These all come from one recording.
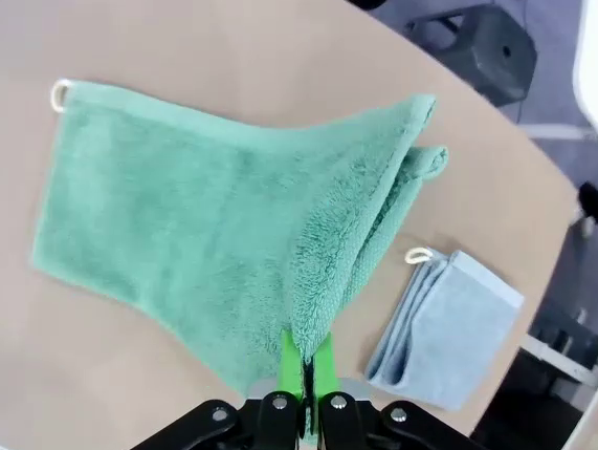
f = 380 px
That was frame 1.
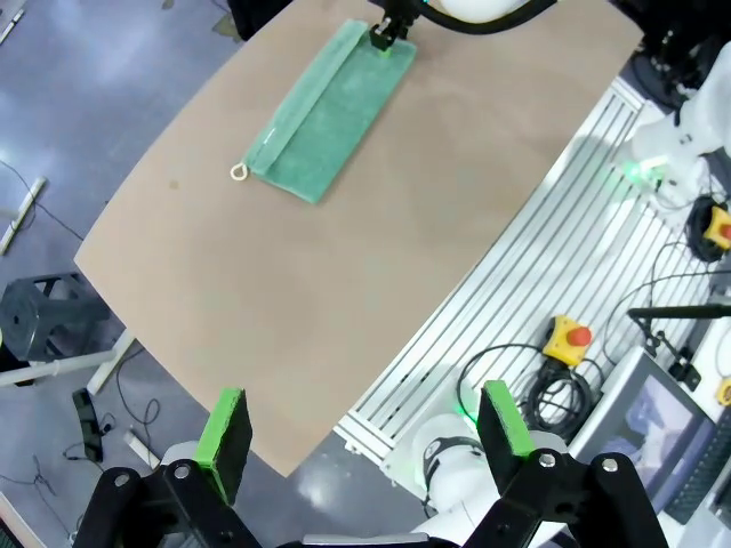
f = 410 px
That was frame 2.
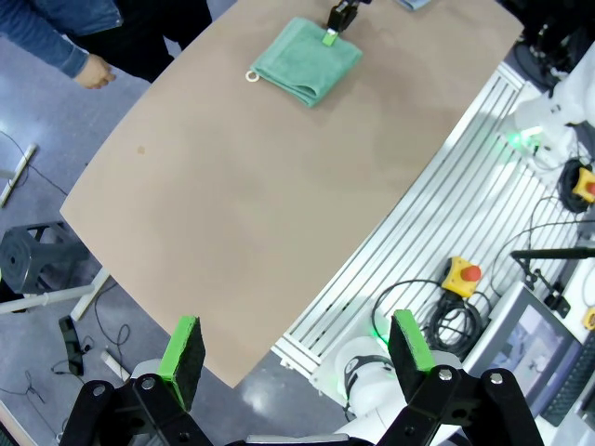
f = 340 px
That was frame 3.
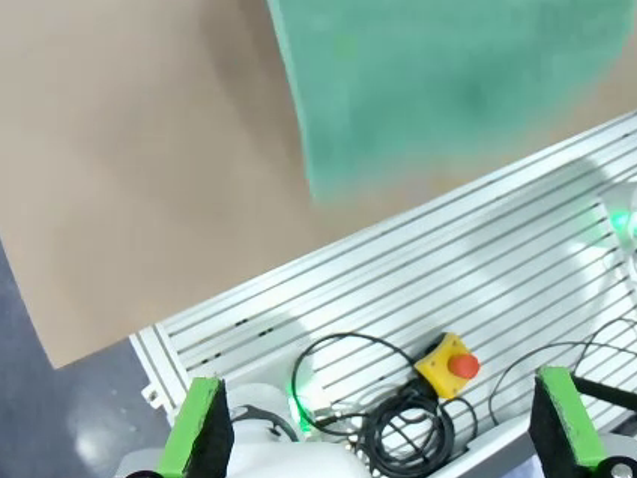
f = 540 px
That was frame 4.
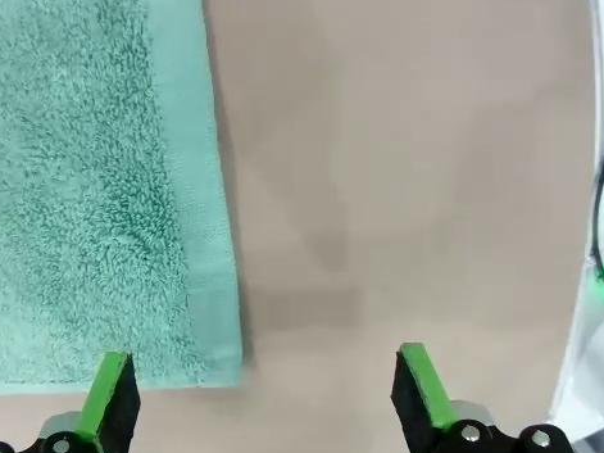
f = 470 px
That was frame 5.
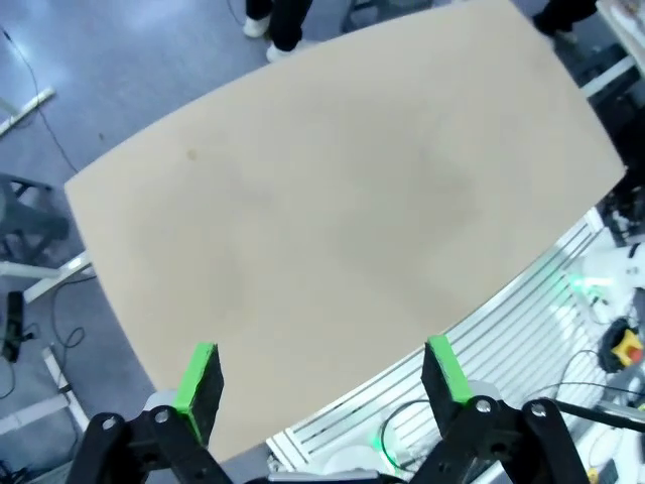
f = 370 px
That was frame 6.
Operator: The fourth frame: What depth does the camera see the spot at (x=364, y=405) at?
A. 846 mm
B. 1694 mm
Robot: A.
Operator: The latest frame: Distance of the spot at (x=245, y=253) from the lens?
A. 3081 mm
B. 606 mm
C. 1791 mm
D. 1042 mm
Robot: B.
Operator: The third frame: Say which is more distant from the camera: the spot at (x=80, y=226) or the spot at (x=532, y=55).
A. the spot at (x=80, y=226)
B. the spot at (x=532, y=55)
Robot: B.
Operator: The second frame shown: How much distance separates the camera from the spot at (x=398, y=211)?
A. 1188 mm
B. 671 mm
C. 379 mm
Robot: B.
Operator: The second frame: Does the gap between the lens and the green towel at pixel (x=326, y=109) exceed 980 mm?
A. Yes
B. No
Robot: B.
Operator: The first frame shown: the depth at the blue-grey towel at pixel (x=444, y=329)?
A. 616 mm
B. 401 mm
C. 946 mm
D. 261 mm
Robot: B.
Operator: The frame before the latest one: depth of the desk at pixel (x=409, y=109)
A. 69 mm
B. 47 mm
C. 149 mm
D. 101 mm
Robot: C.
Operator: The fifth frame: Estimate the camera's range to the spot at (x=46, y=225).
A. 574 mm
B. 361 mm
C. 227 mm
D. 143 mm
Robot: D.
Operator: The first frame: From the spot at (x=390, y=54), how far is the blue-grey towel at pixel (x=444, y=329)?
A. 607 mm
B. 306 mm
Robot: B.
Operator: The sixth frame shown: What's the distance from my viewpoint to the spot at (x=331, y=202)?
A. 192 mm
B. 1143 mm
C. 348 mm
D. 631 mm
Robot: D.
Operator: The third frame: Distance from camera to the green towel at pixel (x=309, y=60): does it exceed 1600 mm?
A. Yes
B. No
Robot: B.
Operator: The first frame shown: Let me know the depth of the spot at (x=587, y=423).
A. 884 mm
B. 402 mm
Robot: A.
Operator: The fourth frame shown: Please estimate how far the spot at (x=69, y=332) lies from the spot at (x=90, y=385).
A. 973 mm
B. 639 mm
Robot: A.
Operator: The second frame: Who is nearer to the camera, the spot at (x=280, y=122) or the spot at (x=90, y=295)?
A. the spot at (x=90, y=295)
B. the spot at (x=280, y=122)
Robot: B.
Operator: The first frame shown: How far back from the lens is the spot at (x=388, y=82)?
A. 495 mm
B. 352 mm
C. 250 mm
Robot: B.
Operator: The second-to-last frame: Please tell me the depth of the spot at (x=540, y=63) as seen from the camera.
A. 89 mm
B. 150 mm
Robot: B.
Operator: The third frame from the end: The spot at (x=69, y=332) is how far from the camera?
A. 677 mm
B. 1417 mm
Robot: A.
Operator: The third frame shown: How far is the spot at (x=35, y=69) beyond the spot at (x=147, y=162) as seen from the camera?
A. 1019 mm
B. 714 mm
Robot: A.
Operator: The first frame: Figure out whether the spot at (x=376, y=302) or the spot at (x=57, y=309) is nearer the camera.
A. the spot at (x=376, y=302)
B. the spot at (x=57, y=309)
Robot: B.
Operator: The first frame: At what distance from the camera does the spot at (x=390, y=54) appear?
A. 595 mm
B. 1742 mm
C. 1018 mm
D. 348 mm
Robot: D.
